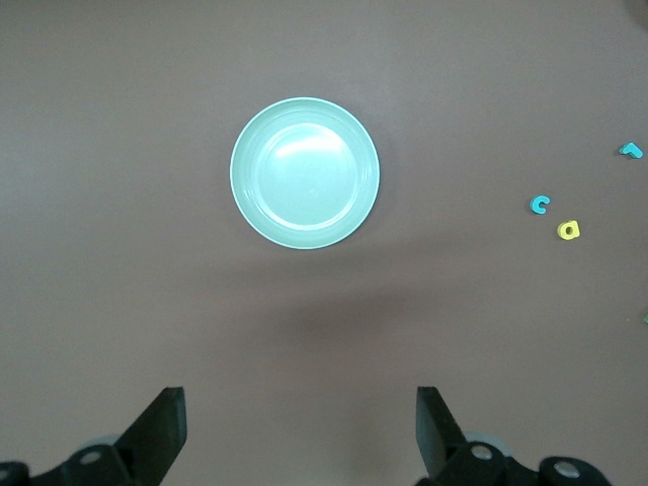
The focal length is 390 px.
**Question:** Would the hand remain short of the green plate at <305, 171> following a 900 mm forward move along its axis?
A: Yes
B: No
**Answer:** B

